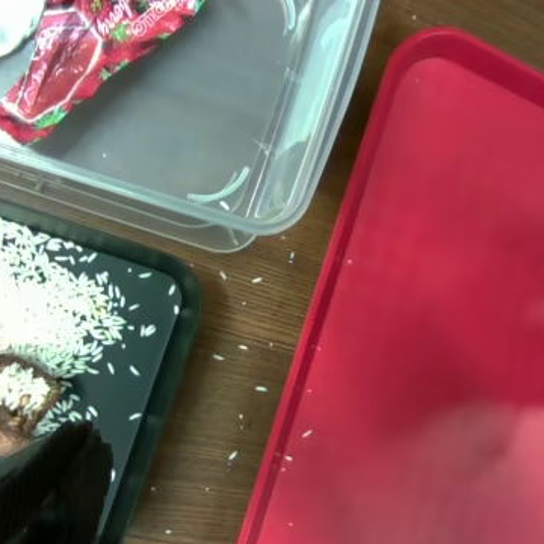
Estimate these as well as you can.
Before approaching the red wrapper, how far must I move horizontally and vertically to be lined up?
=> 0.127 m to the left and 0.072 m up
Estimate depth: the red wrapper.
=> 0.248 m
